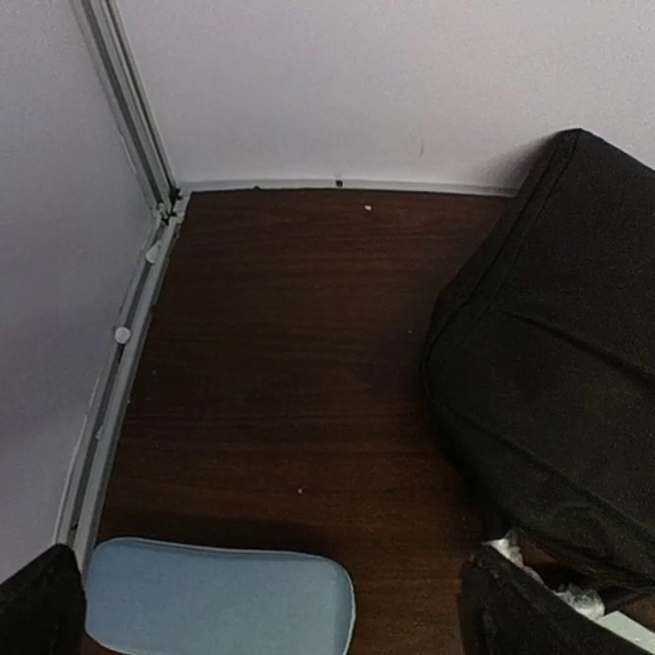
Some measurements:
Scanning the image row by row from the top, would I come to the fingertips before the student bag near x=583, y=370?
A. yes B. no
B
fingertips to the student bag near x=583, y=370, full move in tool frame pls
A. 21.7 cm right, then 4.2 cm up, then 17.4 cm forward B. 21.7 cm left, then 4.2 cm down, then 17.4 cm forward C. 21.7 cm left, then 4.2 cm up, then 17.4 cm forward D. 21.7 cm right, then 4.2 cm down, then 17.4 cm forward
D
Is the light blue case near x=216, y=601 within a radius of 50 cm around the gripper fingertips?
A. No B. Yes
B
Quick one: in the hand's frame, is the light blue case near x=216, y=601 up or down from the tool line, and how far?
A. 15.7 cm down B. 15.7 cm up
A
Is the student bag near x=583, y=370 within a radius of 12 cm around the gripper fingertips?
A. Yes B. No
B
